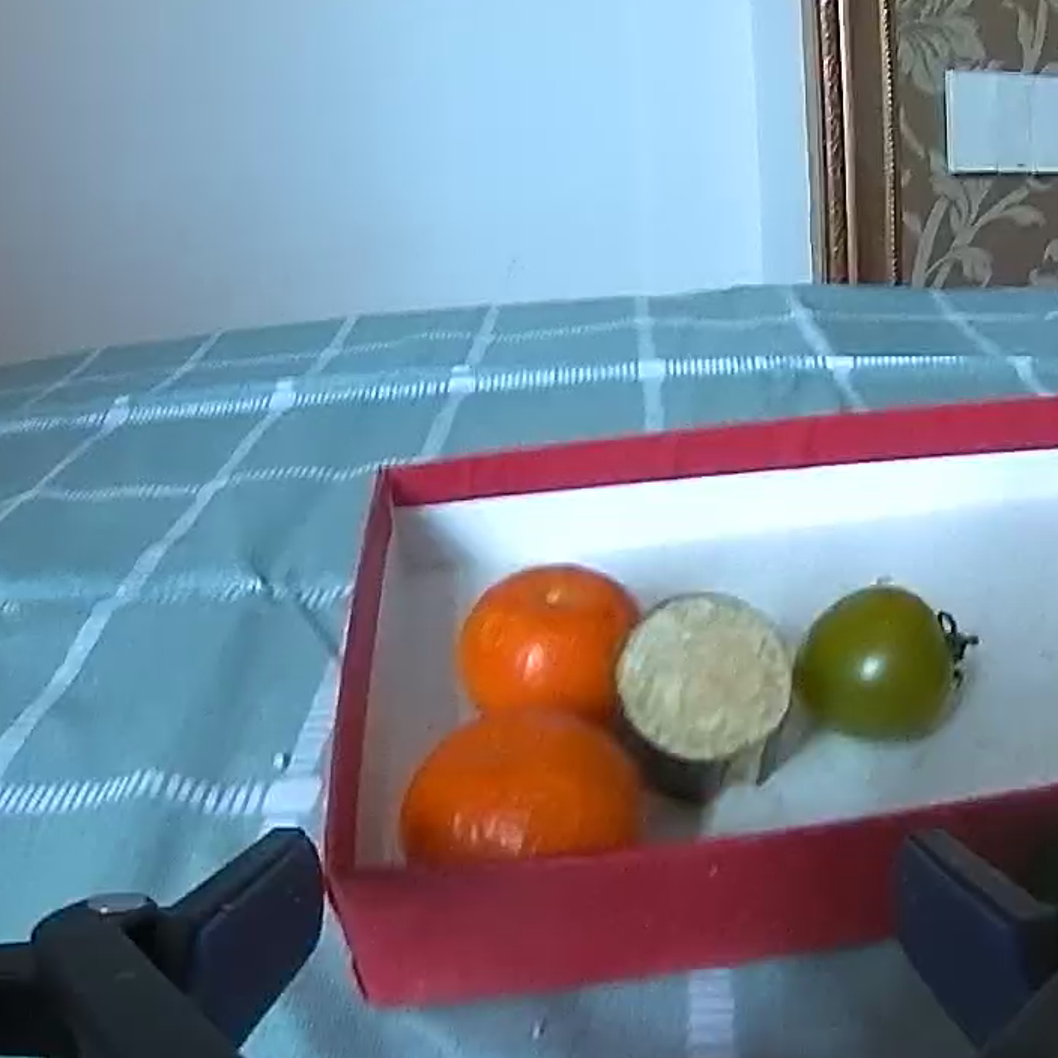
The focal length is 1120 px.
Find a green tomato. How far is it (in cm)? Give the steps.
Pixel: (879, 657)
Edges: (808, 635), (954, 690)
Span in the image = sqrt((954 - 808)**2 + (690 - 635)**2) = 156 px
Physical span ~ 3.5 cm
Depth = focal length * physical span / span in the image = 1120 * 3.5 / 156 = 25.1 cm
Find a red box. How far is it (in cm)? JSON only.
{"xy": [1021, 495], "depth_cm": 36.0}
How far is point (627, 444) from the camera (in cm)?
34.4
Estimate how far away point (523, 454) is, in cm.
34.0
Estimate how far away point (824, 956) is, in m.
0.19
